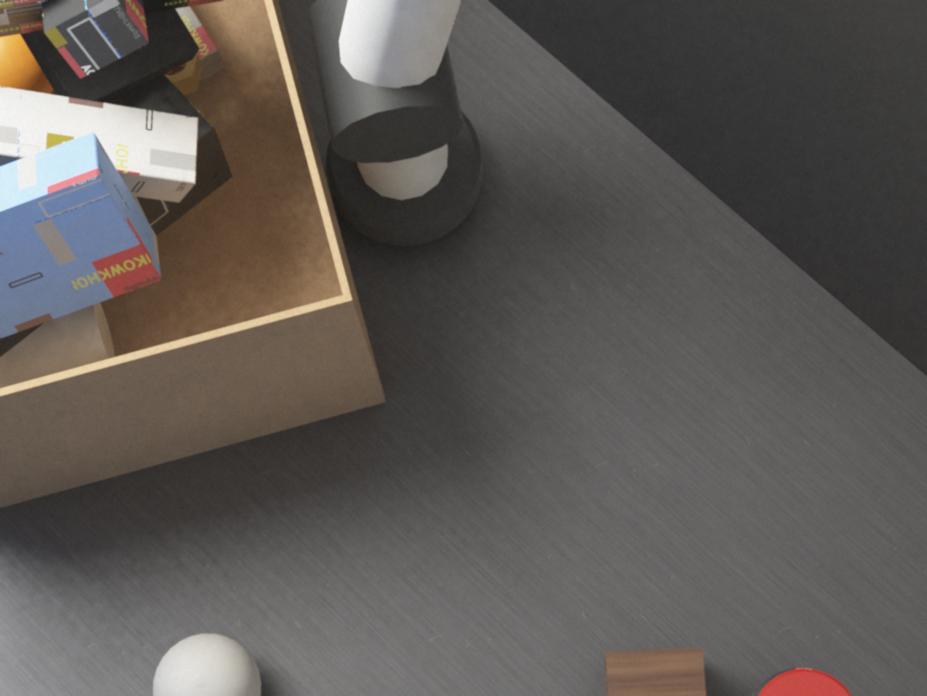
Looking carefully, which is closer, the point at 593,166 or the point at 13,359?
the point at 13,359

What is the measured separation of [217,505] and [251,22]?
1.132 ft

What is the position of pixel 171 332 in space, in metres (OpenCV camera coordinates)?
(-0.196, -0.011, 1.328)

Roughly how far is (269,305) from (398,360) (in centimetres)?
9.6

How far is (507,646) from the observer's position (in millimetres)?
1261

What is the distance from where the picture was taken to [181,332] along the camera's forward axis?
4.357 ft

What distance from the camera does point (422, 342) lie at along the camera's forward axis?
1321 mm

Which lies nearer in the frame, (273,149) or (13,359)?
(13,359)

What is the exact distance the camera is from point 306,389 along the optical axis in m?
1.236

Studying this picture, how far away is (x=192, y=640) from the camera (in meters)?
1.219

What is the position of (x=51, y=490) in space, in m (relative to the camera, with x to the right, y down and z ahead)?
(-0.270, 0.093, 1.297)

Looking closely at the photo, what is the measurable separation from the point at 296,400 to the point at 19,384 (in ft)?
0.691

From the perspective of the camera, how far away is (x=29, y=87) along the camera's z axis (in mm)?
1331

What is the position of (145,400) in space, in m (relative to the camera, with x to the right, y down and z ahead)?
(-0.188, 0.031, 1.170)

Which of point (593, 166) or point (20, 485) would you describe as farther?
point (593, 166)

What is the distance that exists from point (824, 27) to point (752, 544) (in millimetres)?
575

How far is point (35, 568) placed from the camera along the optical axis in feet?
4.233

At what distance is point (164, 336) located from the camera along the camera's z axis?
1328 millimetres

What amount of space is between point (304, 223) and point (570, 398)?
218mm

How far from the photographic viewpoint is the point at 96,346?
127.5cm

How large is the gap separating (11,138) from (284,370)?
20.9cm
